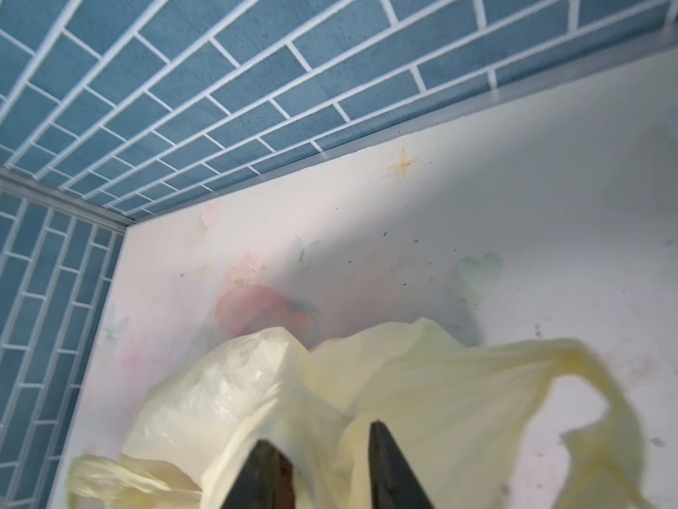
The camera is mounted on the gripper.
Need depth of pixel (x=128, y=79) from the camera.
34.8cm
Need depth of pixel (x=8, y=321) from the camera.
54.2cm
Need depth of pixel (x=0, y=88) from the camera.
37.0cm
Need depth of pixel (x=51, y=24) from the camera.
29.1cm
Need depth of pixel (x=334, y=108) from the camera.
37.3cm
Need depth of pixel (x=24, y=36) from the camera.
30.4cm
